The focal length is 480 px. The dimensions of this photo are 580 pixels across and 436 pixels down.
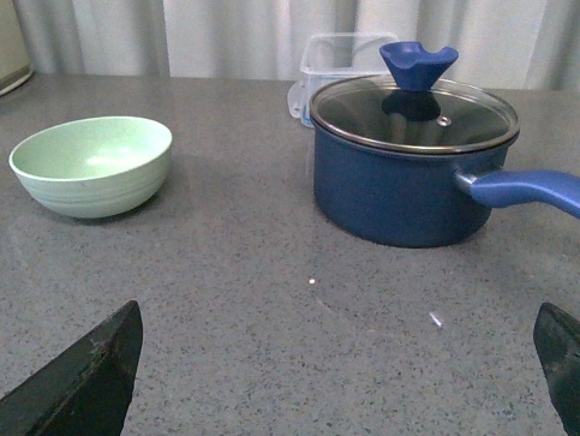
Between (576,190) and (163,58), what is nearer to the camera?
(576,190)

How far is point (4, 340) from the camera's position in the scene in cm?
29.8

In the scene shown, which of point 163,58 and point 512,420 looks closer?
point 512,420

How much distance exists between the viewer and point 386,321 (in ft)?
1.023

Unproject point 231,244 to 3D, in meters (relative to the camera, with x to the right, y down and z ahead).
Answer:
(-0.047, 0.021, 0.384)

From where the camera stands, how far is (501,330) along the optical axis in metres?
0.305

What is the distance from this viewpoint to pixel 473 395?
264 millimetres

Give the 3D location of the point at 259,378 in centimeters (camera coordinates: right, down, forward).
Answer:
(-1.7, 9.2, 27.4)

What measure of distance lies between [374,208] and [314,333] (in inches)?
4.46

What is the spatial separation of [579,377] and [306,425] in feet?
0.609

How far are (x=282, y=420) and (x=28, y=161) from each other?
0.310 m

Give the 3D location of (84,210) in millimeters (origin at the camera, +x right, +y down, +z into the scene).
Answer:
(-165, -6, 384)

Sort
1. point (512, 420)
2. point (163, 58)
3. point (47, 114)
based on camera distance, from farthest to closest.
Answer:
point (163, 58) → point (47, 114) → point (512, 420)

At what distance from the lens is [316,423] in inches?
9.85

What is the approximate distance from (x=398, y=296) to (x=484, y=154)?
11.7 cm

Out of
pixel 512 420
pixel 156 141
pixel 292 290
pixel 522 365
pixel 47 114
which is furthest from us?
pixel 47 114

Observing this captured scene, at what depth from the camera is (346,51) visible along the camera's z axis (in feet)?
2.378

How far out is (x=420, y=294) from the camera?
13.16 inches

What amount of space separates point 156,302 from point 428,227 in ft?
0.676

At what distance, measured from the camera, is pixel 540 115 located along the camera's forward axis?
2.069ft

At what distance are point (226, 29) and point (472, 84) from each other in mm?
396

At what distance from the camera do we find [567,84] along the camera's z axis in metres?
0.751
